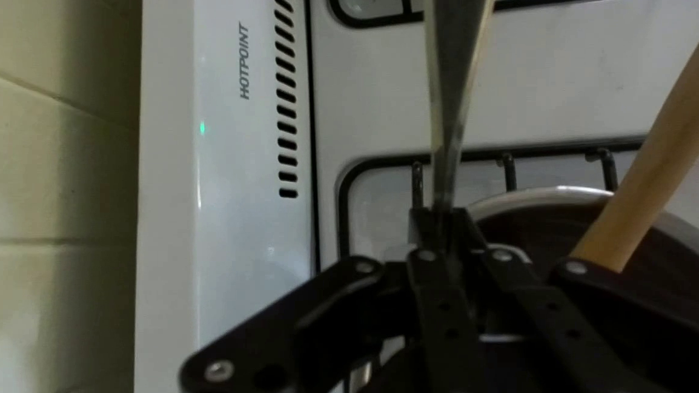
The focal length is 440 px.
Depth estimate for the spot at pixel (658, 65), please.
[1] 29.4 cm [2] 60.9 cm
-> 1
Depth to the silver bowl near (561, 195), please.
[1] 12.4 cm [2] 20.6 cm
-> 2
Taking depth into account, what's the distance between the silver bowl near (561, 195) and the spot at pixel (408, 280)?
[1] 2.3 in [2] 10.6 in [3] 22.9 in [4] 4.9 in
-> 4
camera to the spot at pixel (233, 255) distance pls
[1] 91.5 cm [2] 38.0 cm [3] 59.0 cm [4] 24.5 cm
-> 4
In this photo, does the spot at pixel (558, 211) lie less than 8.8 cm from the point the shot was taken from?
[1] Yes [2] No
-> 2
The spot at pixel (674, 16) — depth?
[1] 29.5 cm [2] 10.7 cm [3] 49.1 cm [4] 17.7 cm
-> 1
